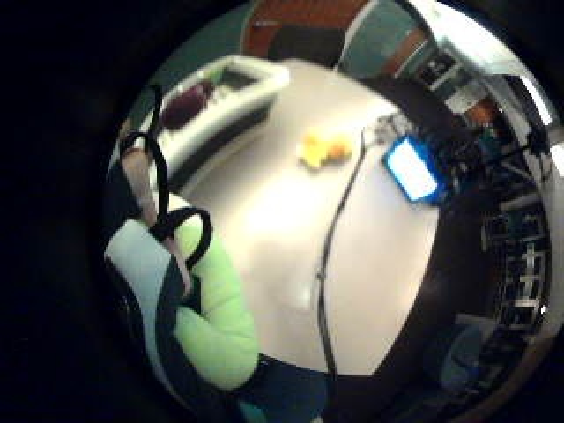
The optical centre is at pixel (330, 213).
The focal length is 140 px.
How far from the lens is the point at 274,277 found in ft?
0.573

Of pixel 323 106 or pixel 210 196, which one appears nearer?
pixel 210 196

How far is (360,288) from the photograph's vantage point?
20.7 cm

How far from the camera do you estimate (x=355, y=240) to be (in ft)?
0.730

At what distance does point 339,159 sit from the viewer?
24.8 cm

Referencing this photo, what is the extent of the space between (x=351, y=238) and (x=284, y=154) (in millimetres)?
177

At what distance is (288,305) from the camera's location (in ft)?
0.553

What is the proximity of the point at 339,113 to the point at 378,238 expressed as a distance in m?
0.282

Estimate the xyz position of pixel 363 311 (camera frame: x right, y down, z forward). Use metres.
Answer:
(0.055, 0.162, 0.199)

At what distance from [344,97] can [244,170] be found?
315mm

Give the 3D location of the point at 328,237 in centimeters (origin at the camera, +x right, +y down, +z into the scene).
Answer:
(-0.3, 3.2, 19.6)

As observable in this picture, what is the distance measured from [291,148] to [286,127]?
5.5 cm

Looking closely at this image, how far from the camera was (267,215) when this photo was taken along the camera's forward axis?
19.3cm

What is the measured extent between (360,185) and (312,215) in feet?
0.328

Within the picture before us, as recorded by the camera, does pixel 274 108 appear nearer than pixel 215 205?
No

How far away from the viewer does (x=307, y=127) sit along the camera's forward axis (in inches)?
9.73

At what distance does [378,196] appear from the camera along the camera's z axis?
0.827 ft

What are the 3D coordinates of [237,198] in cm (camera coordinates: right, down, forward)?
(-14.0, -2.2, 18.6)

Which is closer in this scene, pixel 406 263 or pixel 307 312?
pixel 307 312

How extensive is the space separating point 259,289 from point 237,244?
7.1 cm

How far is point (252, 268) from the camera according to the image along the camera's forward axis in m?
0.170
